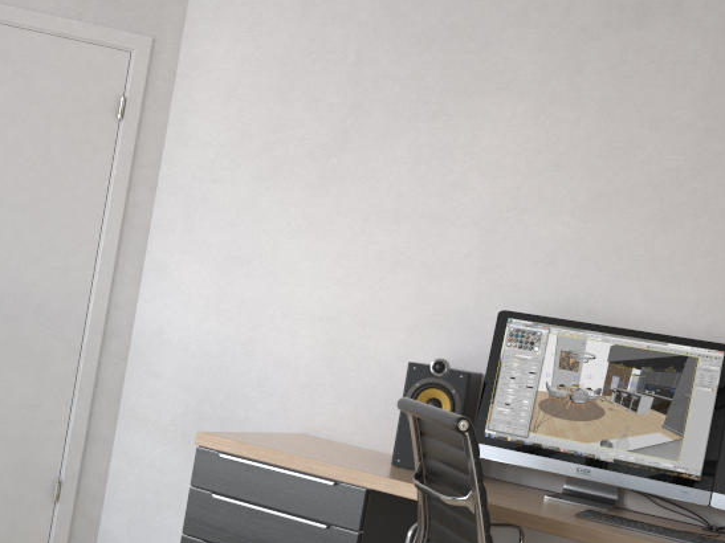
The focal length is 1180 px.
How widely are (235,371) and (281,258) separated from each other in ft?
1.48

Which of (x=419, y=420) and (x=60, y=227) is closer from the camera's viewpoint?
(x=419, y=420)

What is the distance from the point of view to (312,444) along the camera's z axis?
3.85 metres

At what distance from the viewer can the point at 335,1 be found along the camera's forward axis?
4301mm

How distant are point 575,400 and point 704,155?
2.72ft

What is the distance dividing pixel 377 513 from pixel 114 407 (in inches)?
61.2

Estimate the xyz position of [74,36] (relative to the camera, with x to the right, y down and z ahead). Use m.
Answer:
(-1.10, -0.90, 4.52)

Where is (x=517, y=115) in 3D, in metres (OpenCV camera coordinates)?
(0.50, -0.51, 3.90)

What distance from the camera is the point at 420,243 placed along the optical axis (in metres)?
4.01

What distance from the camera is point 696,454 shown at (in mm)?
3346

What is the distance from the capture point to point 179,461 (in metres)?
4.38

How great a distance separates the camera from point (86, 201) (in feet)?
14.9

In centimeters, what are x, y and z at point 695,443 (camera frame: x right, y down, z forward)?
(94, 49, 335)

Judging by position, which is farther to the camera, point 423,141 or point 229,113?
point 229,113

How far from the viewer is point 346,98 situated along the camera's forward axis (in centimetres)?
423

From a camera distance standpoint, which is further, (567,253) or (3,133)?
(3,133)

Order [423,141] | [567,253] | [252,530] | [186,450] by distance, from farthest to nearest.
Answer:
[186,450], [423,141], [567,253], [252,530]

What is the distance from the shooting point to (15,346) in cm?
445

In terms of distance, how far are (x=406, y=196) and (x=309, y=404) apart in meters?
0.81

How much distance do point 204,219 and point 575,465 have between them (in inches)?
69.4

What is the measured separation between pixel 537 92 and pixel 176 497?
1.97m

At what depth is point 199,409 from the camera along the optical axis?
4.37m

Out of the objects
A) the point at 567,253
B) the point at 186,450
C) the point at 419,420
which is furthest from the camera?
the point at 186,450
